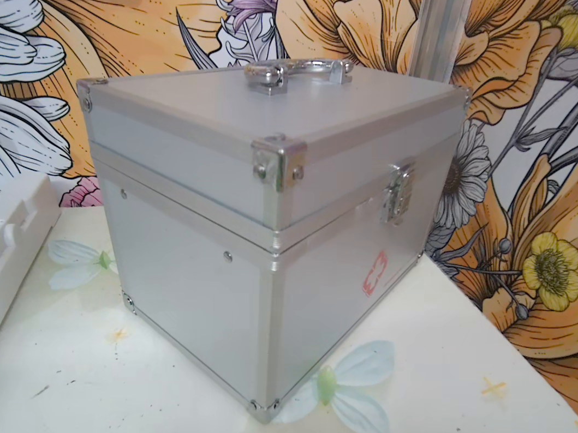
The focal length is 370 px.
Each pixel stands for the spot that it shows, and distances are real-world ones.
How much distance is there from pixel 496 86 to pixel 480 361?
0.877ft

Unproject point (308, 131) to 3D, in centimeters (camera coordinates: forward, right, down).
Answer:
(16.9, 0.9, -3.4)

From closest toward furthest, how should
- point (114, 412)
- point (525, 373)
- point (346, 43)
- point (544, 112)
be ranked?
point (114, 412) < point (525, 373) < point (544, 112) < point (346, 43)

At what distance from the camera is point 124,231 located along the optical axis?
25.7 centimetres

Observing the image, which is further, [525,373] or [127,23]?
[127,23]

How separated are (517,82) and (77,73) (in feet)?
1.456

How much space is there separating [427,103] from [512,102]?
7.32 inches

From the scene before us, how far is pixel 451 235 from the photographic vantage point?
1.529ft

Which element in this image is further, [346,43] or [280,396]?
[346,43]

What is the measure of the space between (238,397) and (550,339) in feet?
0.965

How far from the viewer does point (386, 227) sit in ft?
0.876

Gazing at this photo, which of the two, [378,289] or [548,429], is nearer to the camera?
[548,429]

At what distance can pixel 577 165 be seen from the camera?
30.9cm

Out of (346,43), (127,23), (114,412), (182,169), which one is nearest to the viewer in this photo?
(182,169)

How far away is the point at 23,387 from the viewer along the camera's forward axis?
0.229 m

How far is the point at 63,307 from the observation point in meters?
0.294

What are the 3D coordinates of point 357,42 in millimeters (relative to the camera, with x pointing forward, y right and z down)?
(464, 82, -188)

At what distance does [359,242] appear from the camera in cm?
23.6

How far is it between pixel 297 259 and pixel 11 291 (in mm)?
253

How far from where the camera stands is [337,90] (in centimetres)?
25.2

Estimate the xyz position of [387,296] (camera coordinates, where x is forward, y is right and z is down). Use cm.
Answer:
(33.6, 9.3, 7.1)

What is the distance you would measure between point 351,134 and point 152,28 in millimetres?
315

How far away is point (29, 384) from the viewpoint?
0.760 feet
